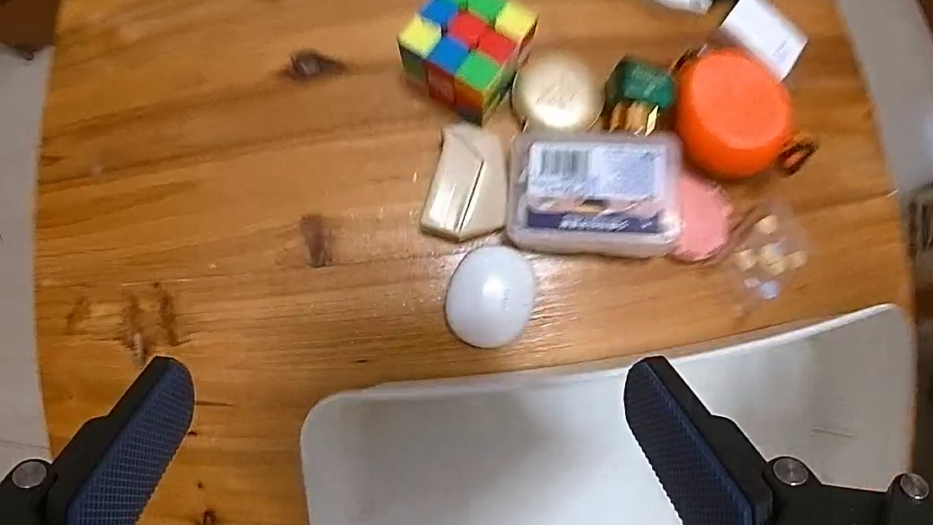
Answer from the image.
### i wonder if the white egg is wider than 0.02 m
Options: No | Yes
Yes

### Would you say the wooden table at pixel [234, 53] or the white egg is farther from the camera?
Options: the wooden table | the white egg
the wooden table

